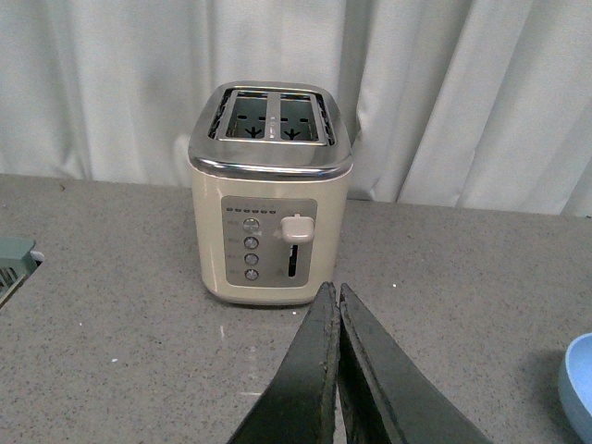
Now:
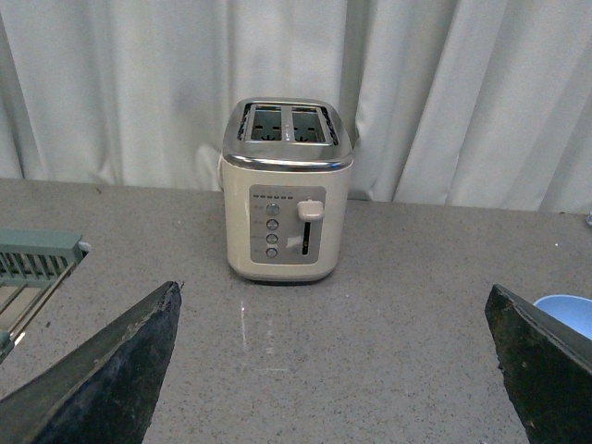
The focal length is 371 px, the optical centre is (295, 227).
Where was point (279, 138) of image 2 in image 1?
[263, 134]
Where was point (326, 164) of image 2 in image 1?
[319, 171]
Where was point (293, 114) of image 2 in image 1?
[282, 102]
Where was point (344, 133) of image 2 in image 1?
[342, 128]
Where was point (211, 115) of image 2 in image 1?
[189, 101]
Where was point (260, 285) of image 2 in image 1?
[240, 308]
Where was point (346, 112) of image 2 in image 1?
[346, 99]
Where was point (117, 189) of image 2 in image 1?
[83, 184]
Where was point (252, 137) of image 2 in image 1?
[230, 132]
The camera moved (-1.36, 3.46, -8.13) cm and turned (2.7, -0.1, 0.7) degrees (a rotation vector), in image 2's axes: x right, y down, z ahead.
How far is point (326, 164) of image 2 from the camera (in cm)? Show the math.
In image 1: (319, 171)
Lens distortion: small
Corrected for the turn = (319, 171) rotated by (-2.7, 0.1, -0.7) degrees = (319, 188)
Parallax in y = 188 - 164 = 24 px
Pixels from centre = 188 - 227 = -39 px
Depth = (focal length * move down - pixels from centre * move ahead) / parallax = (371 * 3.46 - (-39) * (-8.13)) / 24 = (1283.66 - 317.07) / 24 = 966.59 / 24 = 40.3 cm
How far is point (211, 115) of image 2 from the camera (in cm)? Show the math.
In image 1: (189, 101)
Lens distortion: small
Corrected for the turn = (189, 101) rotated by (-2.7, 0.1, -0.7) degrees = (190, 122)
Parallax in x = 190 - 211 = -21 px
Pixels from centre = 190 - 295 = -105 px
Depth = (focal length * move right - pixels from centre * move ahead) / parallax = (371 * (-1.36) - (-105) * (-8.13)) / (-21) = (-504.56 - 853.65) / (-21) = -1358.21 / (-21) = 64.7 cm
